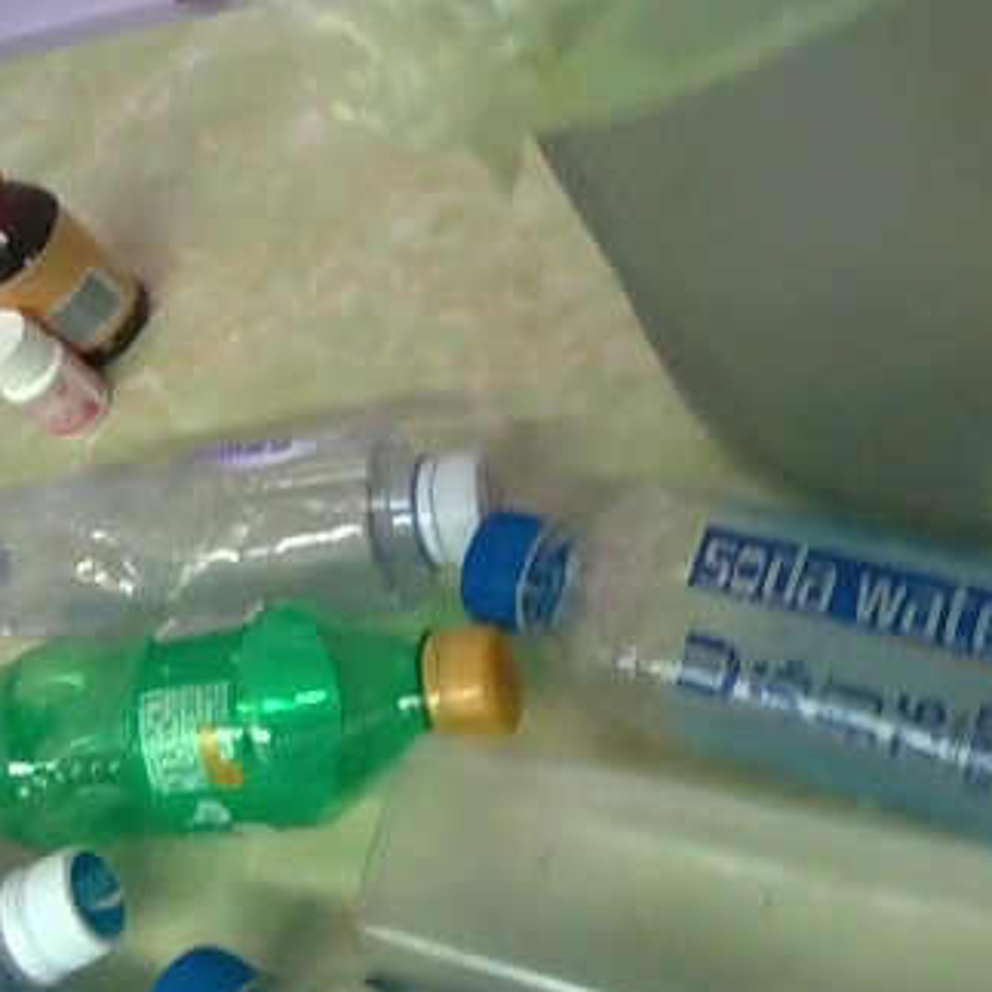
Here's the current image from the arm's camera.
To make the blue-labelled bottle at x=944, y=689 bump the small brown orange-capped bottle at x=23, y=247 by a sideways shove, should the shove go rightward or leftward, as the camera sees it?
Leftward.
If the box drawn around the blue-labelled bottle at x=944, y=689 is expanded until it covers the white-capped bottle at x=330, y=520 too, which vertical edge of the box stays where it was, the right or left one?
Right.
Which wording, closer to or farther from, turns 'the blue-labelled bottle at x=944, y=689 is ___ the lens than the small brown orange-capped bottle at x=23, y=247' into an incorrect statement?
Farther from.
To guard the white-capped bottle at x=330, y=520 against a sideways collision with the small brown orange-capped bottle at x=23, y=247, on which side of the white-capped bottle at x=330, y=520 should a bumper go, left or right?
Left.
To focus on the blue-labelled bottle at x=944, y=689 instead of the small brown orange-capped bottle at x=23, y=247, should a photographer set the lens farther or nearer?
Nearer.
